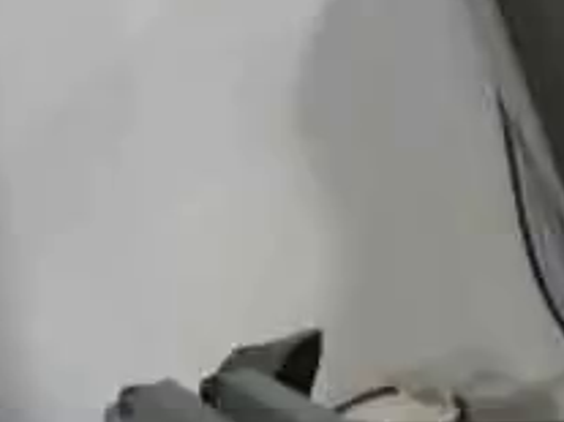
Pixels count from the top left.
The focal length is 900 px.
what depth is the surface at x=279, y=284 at The surface at x=279, y=284 sits about 1.32 meters away.
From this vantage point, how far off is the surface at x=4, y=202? The camera is 1.39 meters from the surface at x=4, y=202.
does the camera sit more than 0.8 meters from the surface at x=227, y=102 yep
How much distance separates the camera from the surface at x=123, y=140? About 1.34 meters from the camera.
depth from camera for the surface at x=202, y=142 I'd say 1.32 meters.
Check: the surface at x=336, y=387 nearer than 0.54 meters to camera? nope
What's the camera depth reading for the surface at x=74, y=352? 1.40 meters from the camera.
